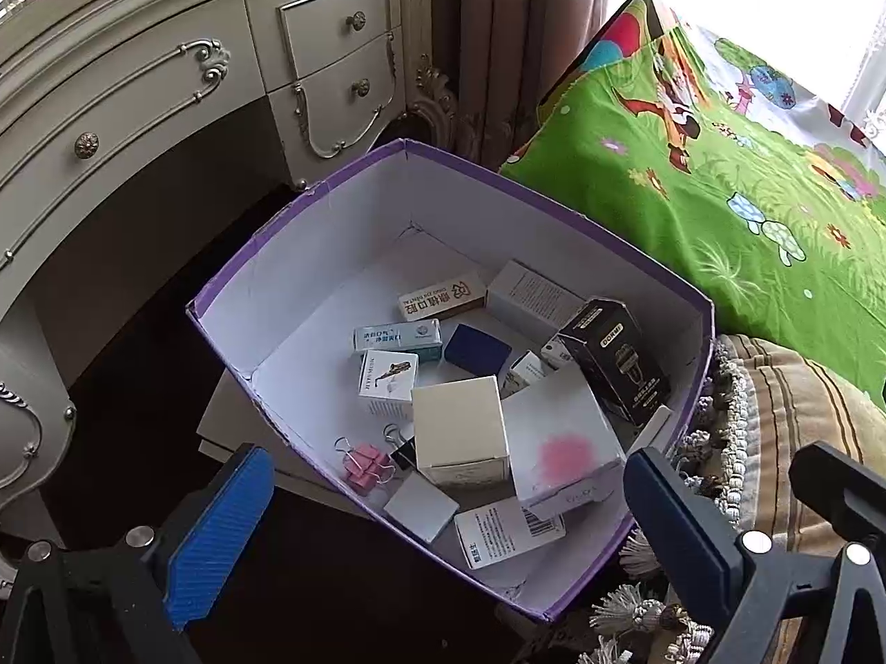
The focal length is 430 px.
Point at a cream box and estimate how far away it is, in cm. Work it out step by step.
Position in the image: (458, 431)
Opposite edges: (414, 440), (504, 429)
Size in pixels = sqrt((504 - 414)^2 + (440 - 429)^2) = 91 px
Physical size ≈ 5.1 cm
Distance = focal length * physical size / size in pixels = 430 * 5.1 / 91 = 24.1 cm
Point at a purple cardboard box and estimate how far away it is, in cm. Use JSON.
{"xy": [289, 261], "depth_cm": 33.2}
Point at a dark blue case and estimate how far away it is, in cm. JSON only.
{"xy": [477, 349], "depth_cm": 34.7}
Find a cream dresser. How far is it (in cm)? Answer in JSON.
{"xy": [110, 123], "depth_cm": 29.5}
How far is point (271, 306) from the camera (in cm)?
33.5
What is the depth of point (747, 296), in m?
0.276
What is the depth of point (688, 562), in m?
0.065
